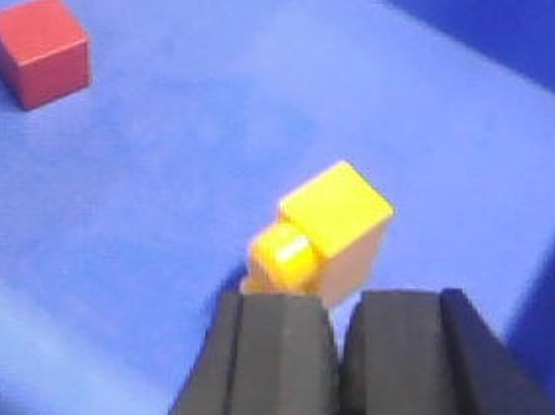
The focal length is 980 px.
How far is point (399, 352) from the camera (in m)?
0.102
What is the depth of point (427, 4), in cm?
54.1
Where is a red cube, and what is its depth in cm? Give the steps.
Location: (38, 42)
Edge pixels: (22, 4), (59, 95)
Apparent span = √((59 - 22)² + (95 - 4)²) = 98 px
Actual span ≈ 4.6 cm
Depth = focal length · actual span / apparent span = 980 · 4.6 / 98 = 46.0 cm
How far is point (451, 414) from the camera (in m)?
0.094
